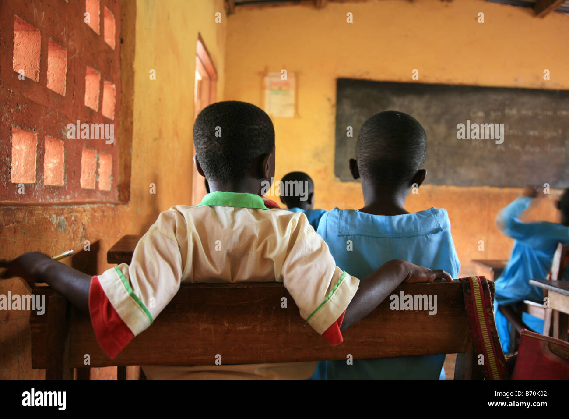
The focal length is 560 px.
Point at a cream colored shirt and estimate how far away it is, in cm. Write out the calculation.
Position in the image: (230, 257)
Edge pixels: (98, 276), (358, 280)
Size in the image = sqrt((358 - 98)^2 + (280 - 276)^2) = 260 px
Real size ≈ 44.7 cm
Depth = focal length * real size / size in the image = 560 * 44.7 / 260 = 96.3 cm
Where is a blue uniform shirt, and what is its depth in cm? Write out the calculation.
Position in the image: (377, 249)
Edge pixels: (386, 377), (390, 216)
Size in the image = sqrt((390 - 386)^2 + (377 - 216)^2) = 161 px
Real size ≈ 34.3 cm
Depth = focal length * real size / size in the image = 560 * 34.3 / 161 = 119.3 cm
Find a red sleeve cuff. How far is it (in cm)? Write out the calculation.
Position in the image: (107, 321)
Edge pixels: (91, 278), (119, 353)
Size in the image = sqrt((119 - 91)^2 + (353 - 278)^2) = 80 px
Real size ≈ 12.5 cm
Depth = focal length * real size / size in the image = 560 * 12.5 / 80 = 87.5 cm
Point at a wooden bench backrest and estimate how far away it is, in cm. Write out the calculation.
Position in the image: (256, 329)
Edge pixels: (34, 335), (464, 325)
Size in the image = sqrt((464 - 34)^2 + (335 - 325)^2) = 430 px
Real size ≈ 72.3 cm
Depth = focal length * real size / size in the image = 560 * 72.3 / 430 = 94.2 cm
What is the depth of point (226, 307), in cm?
91.8
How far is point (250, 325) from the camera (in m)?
0.933
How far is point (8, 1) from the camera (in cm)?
102.9
